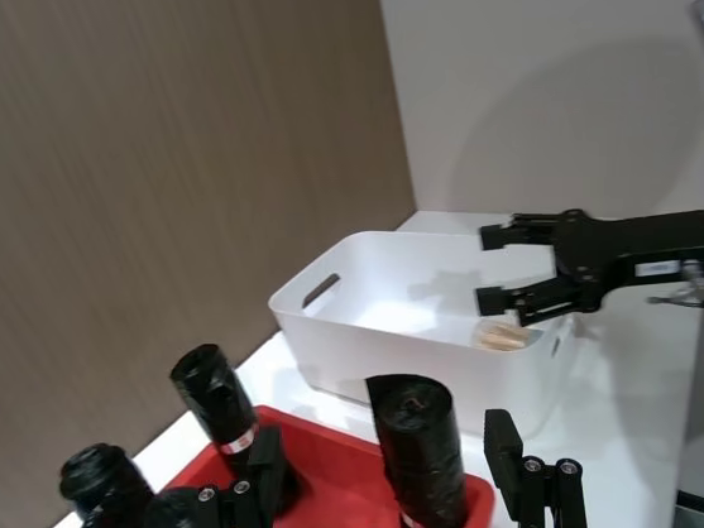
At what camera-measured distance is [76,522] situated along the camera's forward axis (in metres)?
0.485

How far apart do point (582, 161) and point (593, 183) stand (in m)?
0.039

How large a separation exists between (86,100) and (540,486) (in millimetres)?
499

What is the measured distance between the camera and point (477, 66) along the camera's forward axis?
2.497ft

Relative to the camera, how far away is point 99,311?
503mm

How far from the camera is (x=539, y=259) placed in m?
0.543

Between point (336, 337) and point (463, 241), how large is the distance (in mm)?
200

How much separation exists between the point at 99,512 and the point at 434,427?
0.211 m

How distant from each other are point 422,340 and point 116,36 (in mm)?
415

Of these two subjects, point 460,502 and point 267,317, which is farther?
point 267,317

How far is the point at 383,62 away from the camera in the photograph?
0.835 m

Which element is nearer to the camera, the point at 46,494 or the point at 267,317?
the point at 46,494

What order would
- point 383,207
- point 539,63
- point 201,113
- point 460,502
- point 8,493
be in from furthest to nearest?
point 383,207 → point 539,63 → point 201,113 → point 8,493 → point 460,502

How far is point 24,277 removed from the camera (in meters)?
0.446

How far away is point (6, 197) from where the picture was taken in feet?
1.410

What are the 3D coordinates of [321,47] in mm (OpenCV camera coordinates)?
(-43, -311, 718)

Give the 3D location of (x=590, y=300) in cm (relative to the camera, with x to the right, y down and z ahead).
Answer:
(14.4, 2.2, 29.7)

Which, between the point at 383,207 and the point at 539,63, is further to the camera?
the point at 383,207

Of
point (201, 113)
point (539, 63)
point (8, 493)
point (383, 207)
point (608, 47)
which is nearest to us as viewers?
point (8, 493)

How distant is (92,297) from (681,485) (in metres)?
1.072

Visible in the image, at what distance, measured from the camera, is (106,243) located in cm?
50.3

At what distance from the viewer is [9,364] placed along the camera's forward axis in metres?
0.442

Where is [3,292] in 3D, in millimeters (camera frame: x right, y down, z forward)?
(-303, 25, 434)
